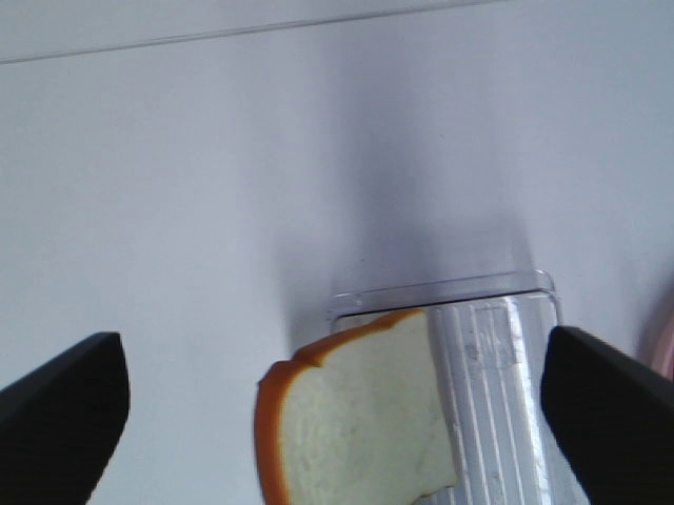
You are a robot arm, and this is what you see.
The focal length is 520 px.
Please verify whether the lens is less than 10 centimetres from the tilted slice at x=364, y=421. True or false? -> False.
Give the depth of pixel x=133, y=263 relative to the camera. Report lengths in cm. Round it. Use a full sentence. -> The range from the camera to pixel x=133, y=263 is 35 centimetres.
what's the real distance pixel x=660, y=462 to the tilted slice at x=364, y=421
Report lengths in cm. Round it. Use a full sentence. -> distance from pixel x=660, y=462 to the tilted slice at x=364, y=421 is roughly 21 centimetres
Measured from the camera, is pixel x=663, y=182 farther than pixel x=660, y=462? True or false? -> True.
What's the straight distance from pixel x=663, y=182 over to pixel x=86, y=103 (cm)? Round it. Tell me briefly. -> Straight-line distance, pixel x=663, y=182 to pixel x=86, y=103: 39 centimetres.
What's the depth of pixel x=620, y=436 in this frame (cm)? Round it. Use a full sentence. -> The distance from the camera to pixel x=620, y=436 is 9 centimetres.
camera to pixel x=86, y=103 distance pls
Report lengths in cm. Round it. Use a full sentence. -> The distance between the lens and pixel x=86, y=103 is 35 centimetres.
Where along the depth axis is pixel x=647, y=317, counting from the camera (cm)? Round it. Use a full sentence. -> By my estimate, pixel x=647, y=317 is 35 centimetres from the camera.
